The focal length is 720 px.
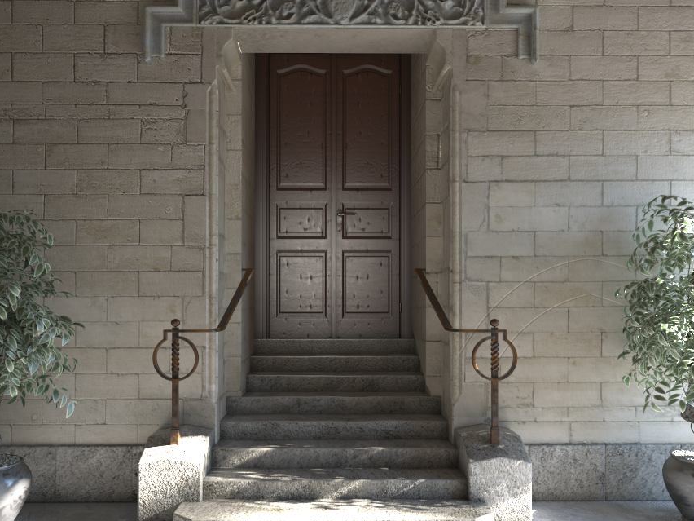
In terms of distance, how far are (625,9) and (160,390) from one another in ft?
10.6

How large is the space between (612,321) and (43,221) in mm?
3096

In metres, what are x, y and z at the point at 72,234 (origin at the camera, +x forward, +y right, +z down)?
(3.84, -1.47, -0.14)

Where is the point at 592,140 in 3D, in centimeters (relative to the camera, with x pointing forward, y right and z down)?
(395, 132, -64)

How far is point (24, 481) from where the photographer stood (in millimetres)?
3266

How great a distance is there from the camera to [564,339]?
3.88m

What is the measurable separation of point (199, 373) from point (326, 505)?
1.01m

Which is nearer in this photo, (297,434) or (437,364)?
(297,434)

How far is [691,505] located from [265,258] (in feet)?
9.80

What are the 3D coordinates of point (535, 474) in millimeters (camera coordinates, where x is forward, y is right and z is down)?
(3821, 1007, 1140)

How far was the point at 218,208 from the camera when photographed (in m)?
3.94

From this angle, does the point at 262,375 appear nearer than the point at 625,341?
No

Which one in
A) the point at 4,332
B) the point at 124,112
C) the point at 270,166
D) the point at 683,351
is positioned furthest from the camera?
the point at 270,166

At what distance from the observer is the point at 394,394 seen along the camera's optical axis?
4.32 meters

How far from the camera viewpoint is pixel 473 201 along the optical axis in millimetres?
3911

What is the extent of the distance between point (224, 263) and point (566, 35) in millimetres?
2261

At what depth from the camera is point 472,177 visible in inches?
154

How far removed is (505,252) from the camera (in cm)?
390

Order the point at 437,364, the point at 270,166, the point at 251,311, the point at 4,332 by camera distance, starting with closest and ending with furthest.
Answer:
the point at 4,332 < the point at 437,364 < the point at 251,311 < the point at 270,166

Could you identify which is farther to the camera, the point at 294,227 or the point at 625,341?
the point at 294,227

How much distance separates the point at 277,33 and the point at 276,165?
123cm

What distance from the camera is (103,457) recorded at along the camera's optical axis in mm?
3767

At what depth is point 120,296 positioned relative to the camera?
3.83 metres
